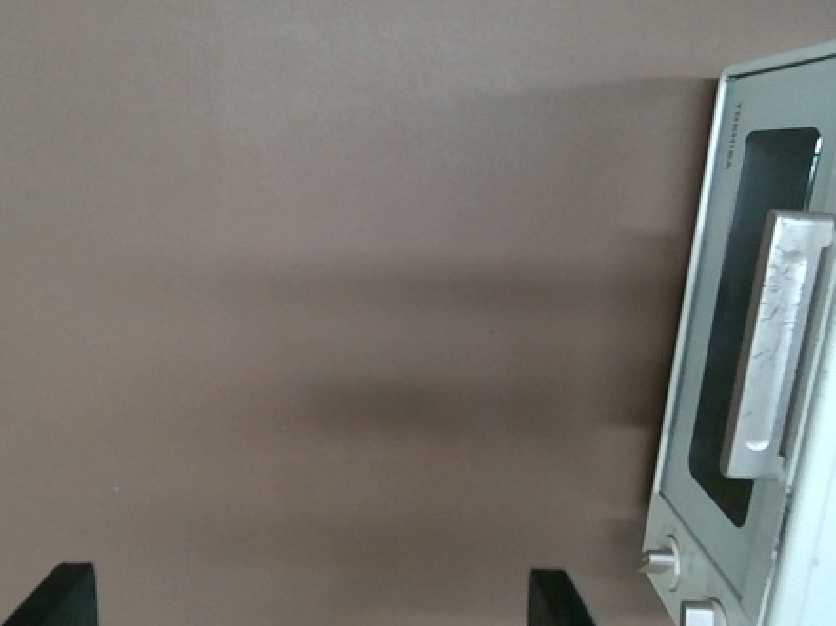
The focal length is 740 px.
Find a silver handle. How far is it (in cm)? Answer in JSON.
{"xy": [796, 238], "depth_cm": 34.0}
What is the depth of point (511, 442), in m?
0.57
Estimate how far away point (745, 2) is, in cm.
49.4
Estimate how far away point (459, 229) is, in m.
0.54
